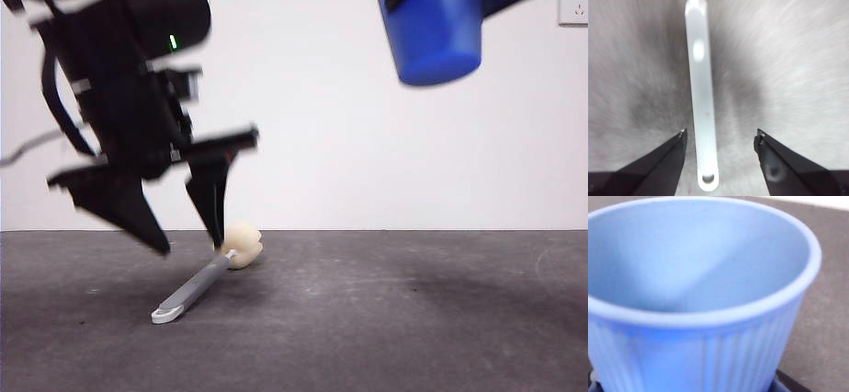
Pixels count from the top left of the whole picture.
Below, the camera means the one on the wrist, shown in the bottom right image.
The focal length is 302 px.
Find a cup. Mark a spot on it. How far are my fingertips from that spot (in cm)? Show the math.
Where the fingertips would meet: pixel (686, 371), depth ≈ 13.4 cm
Cup: pixel (681, 335), depth ≈ 6.1 cm
Forward = object depth − fingertip depth = 6.1 − 13.4 = -7.3 cm
Right of the fingertips ≈ -0.1 cm
Down from the fingertips ≈ -2.1 cm
Total distance = √(forward² + right² + down²) = √((-7.3)² + (-0.1)² + (-2.1)²) = 7.6 cm
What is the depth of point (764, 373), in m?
0.085
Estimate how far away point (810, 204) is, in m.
0.664
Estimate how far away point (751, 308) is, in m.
0.062
